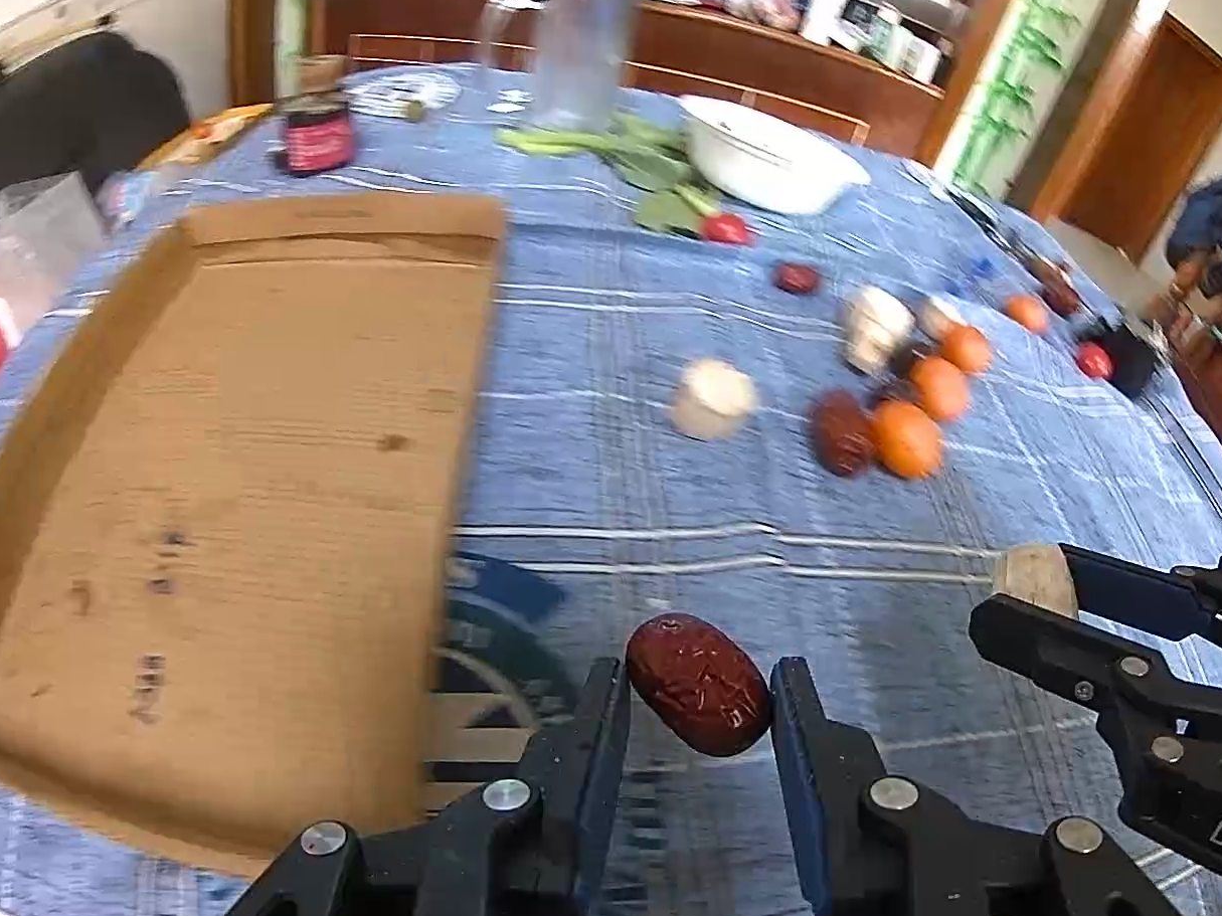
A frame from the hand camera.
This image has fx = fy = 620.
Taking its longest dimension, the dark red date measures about 3.2 centimetres.
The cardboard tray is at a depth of 17.9 centimetres.
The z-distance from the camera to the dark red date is 11.3 centimetres.
